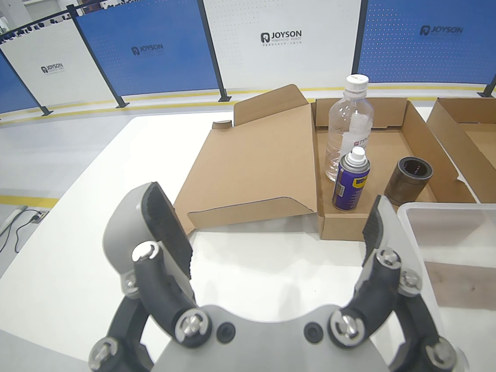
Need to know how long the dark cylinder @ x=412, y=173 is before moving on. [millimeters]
Maybe 82 millimeters.

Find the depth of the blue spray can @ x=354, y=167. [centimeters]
28.8 centimeters, roughly.

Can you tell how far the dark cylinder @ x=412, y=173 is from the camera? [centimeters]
The dark cylinder @ x=412, y=173 sits about 33.2 centimeters away.

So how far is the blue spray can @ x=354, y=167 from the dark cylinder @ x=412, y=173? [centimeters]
Roughly 12.1 centimeters.

